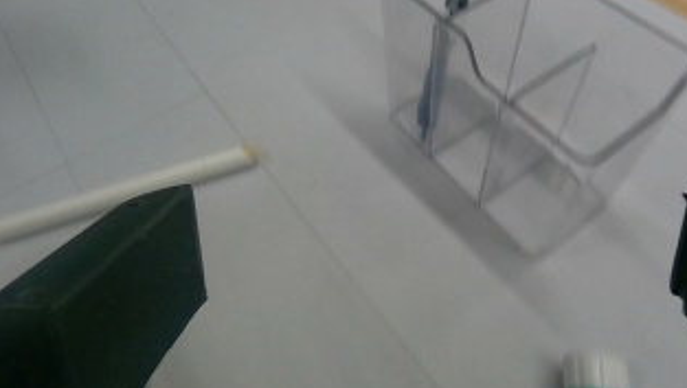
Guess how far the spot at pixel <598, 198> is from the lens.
about 208 millimeters
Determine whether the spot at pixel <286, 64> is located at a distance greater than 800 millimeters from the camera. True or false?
false
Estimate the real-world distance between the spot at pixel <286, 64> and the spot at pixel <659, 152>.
about 240 millimeters
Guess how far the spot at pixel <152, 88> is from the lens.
about 328 millimeters
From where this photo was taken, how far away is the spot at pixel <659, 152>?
about 256 millimeters
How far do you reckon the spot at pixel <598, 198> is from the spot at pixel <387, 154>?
about 117 millimeters
